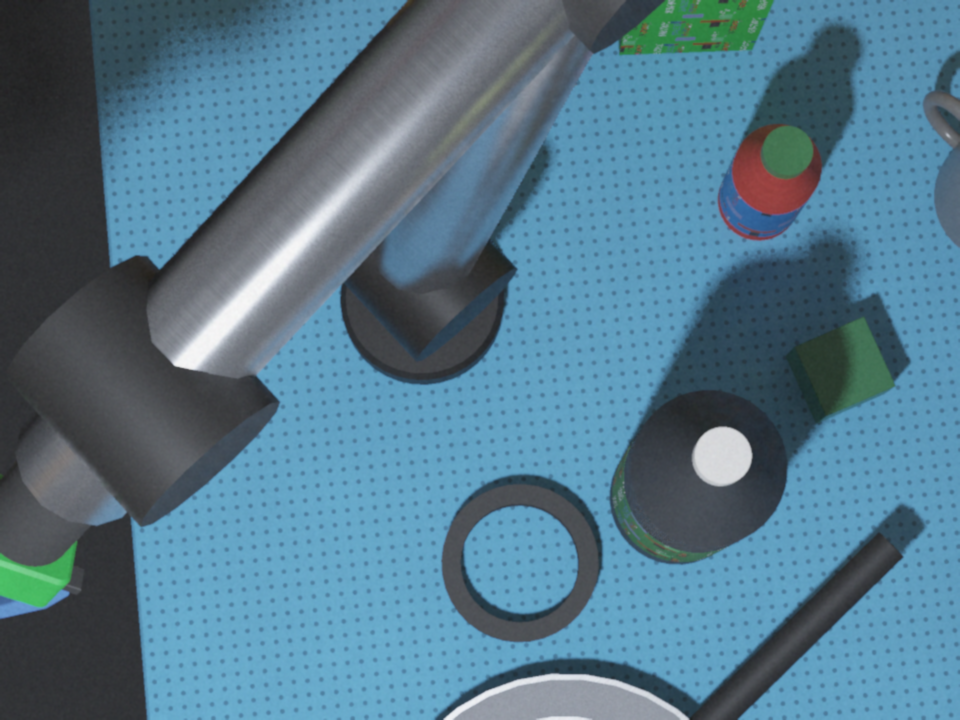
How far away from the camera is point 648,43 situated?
1.668 metres

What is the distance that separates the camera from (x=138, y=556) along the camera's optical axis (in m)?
1.656

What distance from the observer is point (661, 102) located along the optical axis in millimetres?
1694

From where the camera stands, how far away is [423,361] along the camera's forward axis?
1637 mm

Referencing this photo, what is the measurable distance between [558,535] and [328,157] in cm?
64.0

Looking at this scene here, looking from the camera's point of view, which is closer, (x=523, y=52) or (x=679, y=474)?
(x=523, y=52)

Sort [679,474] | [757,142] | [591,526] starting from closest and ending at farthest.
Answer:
[679,474]
[757,142]
[591,526]

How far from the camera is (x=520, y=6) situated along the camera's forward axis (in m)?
1.046

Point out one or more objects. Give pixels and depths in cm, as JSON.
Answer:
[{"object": "cube", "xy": [840, 370], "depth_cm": 162.3}]

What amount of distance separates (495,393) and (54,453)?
1.926 ft

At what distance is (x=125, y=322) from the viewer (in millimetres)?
1077

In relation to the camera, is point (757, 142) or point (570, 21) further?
point (757, 142)

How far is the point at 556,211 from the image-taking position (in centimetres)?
168.5

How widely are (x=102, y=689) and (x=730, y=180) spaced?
940mm

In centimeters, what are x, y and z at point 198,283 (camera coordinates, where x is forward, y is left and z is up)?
(107.4, 11.9, 3.2)

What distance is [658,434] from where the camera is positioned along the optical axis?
4.642 feet

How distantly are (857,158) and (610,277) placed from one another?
183 millimetres

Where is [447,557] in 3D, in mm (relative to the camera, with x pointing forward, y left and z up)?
(1632, 21, -126)
